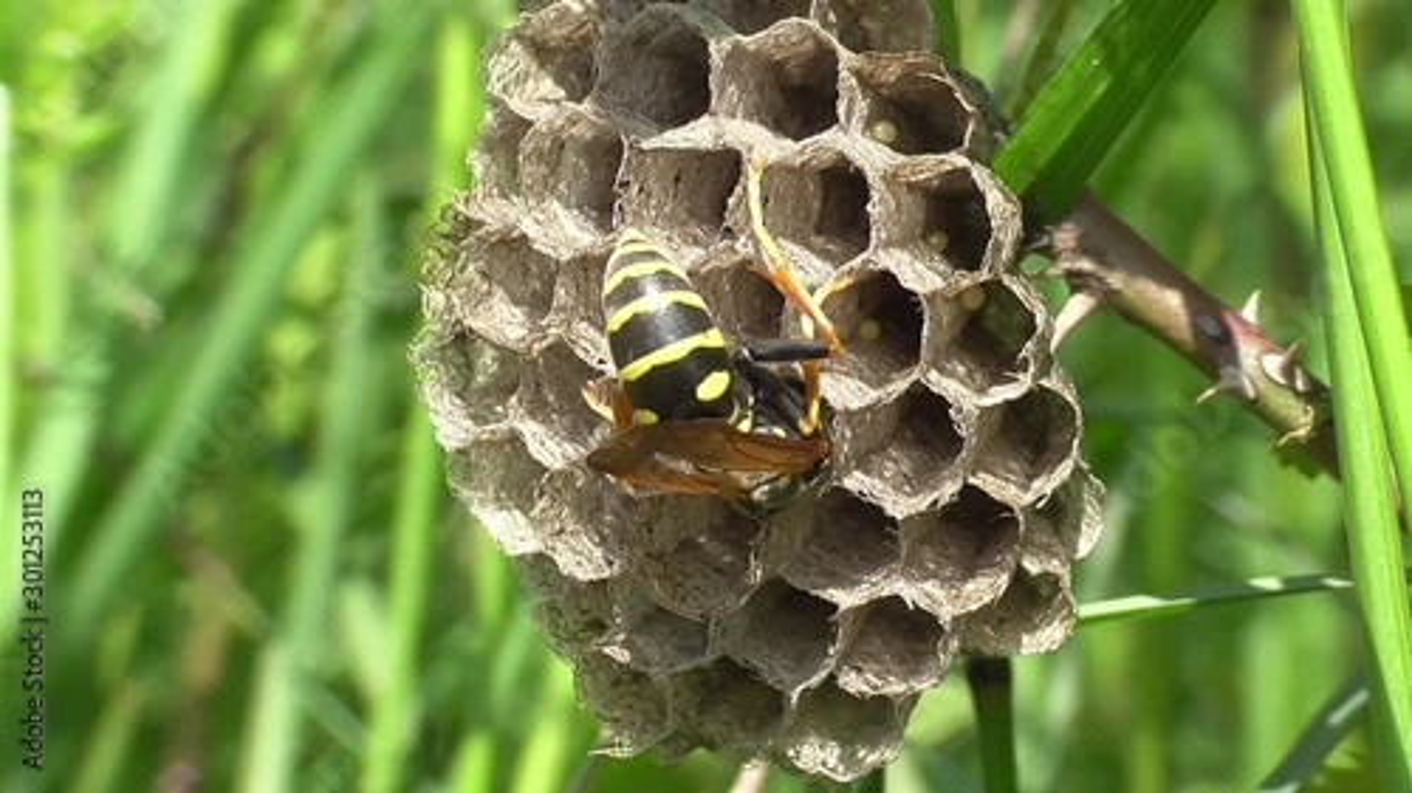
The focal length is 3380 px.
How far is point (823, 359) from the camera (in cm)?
14.8
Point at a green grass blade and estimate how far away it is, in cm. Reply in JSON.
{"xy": [1207, 599], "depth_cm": 14.2}
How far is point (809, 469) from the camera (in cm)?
14.7
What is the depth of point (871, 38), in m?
0.145
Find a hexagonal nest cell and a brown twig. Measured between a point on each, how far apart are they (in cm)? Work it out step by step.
Hexagonal nest cell: pixel (961, 554), depth ≈ 14.8 cm
Brown twig: pixel (1190, 325), depth ≈ 13.9 cm
Offset across the image ≈ 1.3 cm
Depth offset = 14.8 - 13.9 = 0.9 cm
Distance = sqrt(offset across the image^2 + depth offset^2) = sqrt(1.3^2 + 0.9^2) = 1.6 cm
